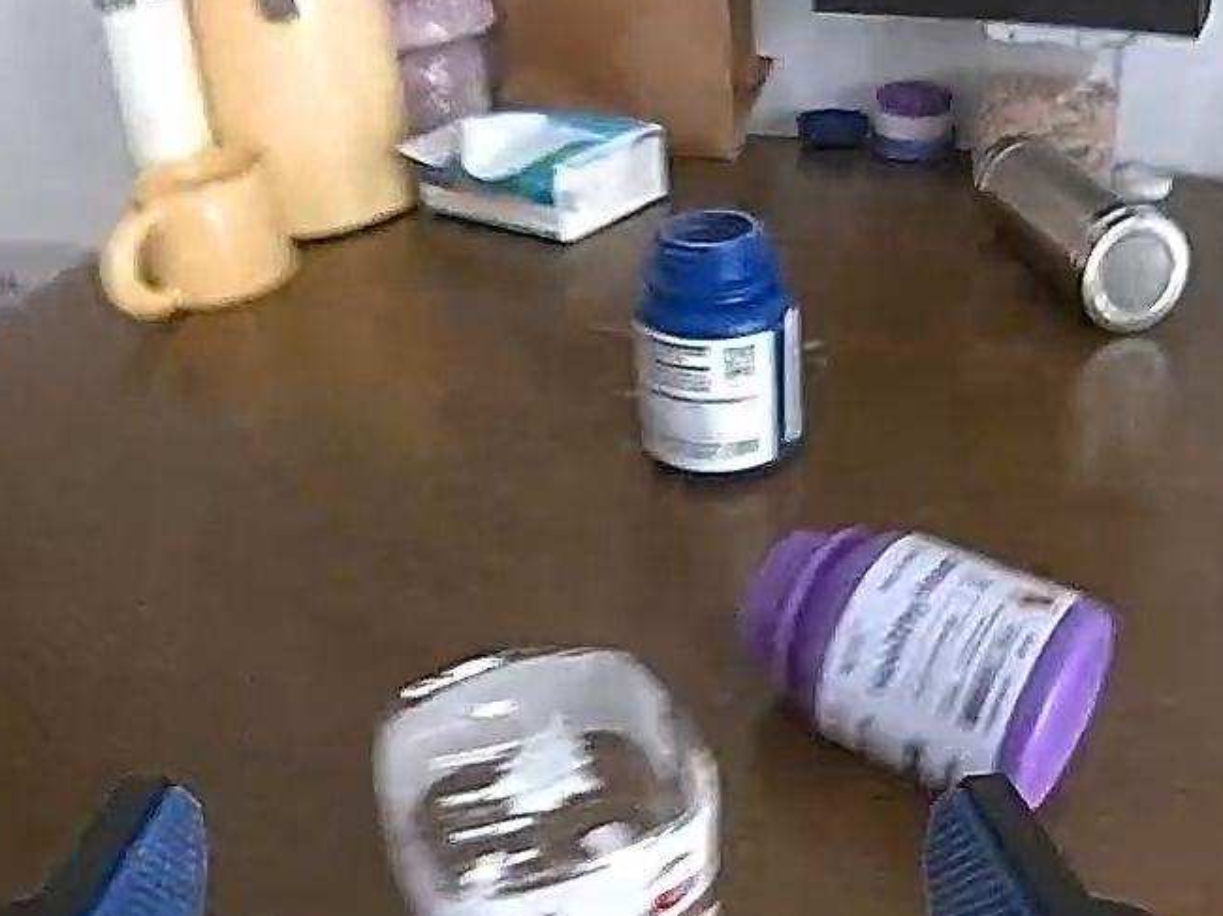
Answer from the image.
Q1. how far is the steel flask from the camera along each axis (x right, y down, z forward)? give three numbers in millimeters.
A1. [256, -118, 530]

Q2. Determine the vector, in millimeters, from the camera's origin to the yellow jug, with components along x right, y down, z forward.
A2. [-180, -276, 700]

